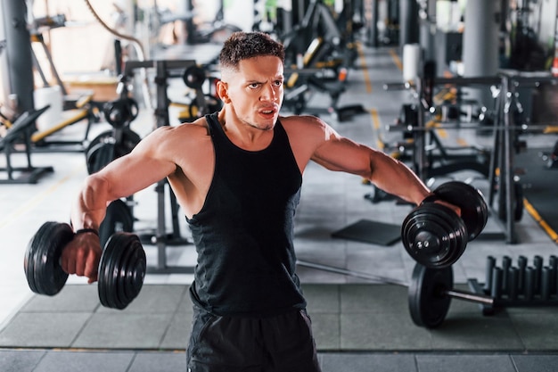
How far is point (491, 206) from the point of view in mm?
5473

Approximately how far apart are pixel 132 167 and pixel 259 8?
48.8 feet

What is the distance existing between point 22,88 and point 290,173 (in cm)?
608

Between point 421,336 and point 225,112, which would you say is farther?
point 421,336

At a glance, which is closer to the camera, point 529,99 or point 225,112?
point 225,112

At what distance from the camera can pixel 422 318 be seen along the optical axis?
11.5 ft

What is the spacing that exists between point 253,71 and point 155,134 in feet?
1.14

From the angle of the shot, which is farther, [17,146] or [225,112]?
[17,146]

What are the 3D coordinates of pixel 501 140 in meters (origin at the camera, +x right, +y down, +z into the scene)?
(1.52, -0.31, 5.05)

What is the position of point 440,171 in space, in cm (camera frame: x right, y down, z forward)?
(119, -10, 543)

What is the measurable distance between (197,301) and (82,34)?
1114 centimetres

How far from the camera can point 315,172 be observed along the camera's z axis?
22.8 feet

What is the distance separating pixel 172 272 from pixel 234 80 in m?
2.74

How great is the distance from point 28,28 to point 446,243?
631 centimetres

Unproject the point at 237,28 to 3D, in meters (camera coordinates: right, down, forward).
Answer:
(-0.62, -2.35, 11.03)

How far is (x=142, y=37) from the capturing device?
35.0 ft

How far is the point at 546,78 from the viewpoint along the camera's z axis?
4.88 meters

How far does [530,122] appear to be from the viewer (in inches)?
315

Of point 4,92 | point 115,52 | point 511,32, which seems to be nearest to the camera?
point 115,52

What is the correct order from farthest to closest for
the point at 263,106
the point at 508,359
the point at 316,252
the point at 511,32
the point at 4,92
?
the point at 511,32
the point at 4,92
the point at 316,252
the point at 508,359
the point at 263,106

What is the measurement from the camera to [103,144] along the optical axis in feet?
15.6

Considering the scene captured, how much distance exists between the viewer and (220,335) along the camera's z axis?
198 cm

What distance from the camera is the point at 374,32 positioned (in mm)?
19578
